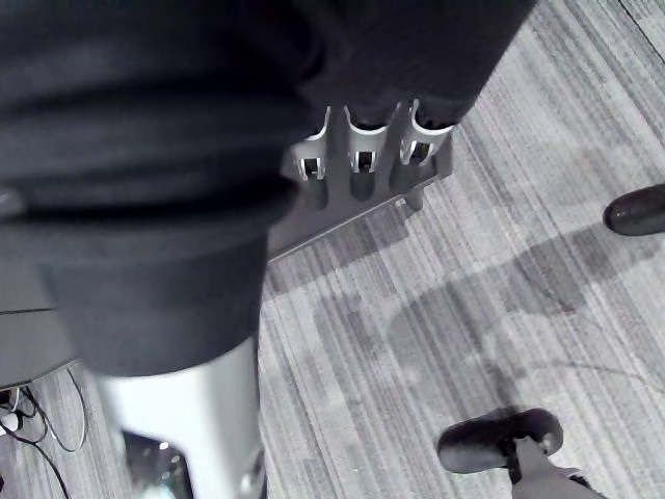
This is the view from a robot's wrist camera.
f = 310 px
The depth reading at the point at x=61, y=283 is 6.4 cm.
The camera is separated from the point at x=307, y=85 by 5.7 cm.
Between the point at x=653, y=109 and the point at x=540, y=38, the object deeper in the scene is the point at x=540, y=38.
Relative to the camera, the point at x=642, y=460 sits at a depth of 45.9 cm.
